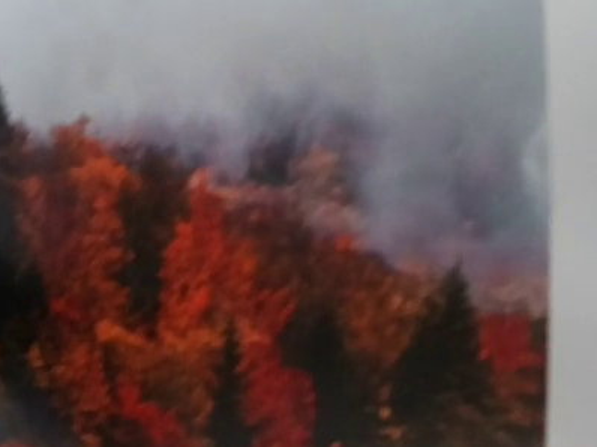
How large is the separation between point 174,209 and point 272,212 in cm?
3.4

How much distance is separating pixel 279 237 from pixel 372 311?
0.100ft

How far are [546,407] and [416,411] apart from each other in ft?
0.10

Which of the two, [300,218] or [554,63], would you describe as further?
[300,218]

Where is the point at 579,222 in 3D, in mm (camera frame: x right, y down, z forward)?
(51, 0, 134)

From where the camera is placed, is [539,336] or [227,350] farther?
[227,350]

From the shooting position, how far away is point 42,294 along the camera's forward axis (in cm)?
24.4

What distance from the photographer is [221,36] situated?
19.0 centimetres

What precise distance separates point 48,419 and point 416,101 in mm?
167

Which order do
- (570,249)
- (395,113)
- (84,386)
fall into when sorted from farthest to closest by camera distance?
(84,386) > (395,113) > (570,249)

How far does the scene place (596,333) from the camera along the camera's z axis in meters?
0.13

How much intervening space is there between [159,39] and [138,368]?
0.09m

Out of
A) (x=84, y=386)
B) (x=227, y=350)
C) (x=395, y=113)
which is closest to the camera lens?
(x=395, y=113)

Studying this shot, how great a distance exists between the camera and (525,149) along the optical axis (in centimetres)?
14.1

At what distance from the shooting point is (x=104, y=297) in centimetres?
22.3

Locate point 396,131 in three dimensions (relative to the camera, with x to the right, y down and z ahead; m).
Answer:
(0.020, -0.019, 0.159)

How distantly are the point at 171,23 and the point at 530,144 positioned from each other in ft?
0.35

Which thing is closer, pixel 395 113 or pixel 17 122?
pixel 395 113

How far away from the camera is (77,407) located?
0.23m

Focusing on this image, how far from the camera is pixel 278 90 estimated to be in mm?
179

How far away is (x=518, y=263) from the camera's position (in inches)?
5.61

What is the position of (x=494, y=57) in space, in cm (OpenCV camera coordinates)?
(3.8, -3.2, 14.5)

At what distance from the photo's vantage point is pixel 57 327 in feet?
0.78
